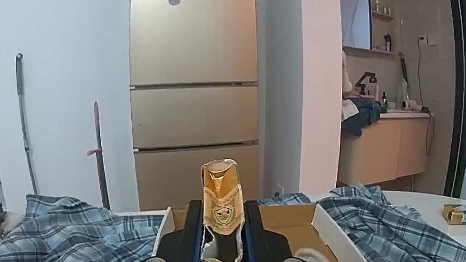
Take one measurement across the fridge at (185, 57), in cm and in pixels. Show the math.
Actual size: about 50.5 cm
Edges: (129, 58), (256, 56)
Size in the image = sqrt((256 - 129)^2 + (58 - 56)^2) = 127 px
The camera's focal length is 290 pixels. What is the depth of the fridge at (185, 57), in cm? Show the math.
Distance = focal length * actual size / size in the image = 290 * 50.5 / 127 = 115.3 cm
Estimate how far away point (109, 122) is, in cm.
154.0
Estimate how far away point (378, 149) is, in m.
1.478
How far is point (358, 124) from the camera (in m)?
1.397
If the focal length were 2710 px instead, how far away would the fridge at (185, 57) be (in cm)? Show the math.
Distance = focal length * actual size / size in the image = 2710 * 50.5 / 127 = 1077.6 cm
